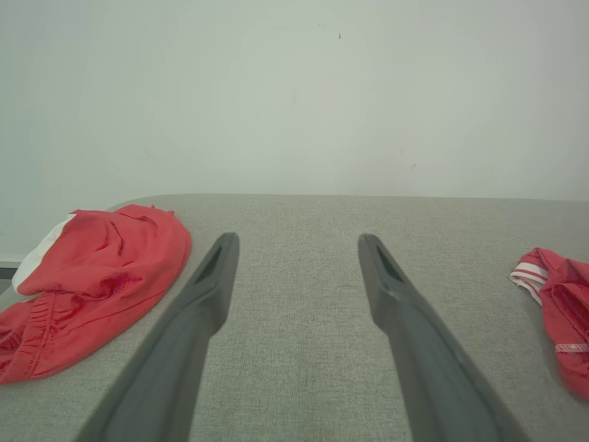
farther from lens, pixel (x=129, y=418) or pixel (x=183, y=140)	Pixel (x=183, y=140).
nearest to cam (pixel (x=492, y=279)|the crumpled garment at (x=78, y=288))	The crumpled garment at (x=78, y=288).
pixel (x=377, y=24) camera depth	55.4 centimeters.
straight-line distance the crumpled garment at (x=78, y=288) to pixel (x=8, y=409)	9.3 centimeters.
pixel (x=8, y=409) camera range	18.3 centimeters.
